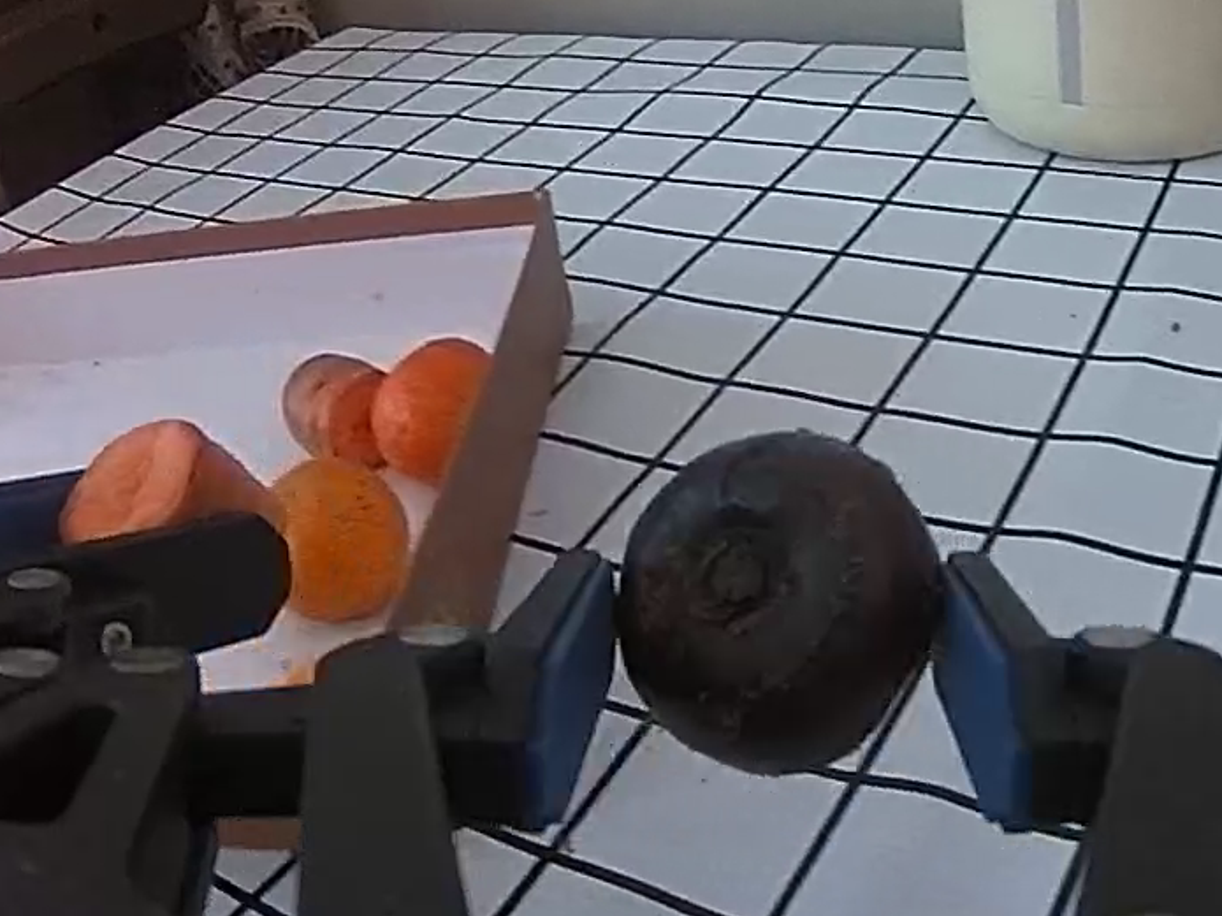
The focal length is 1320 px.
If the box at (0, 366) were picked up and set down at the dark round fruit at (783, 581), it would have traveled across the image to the right.
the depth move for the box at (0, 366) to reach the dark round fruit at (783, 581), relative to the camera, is closer
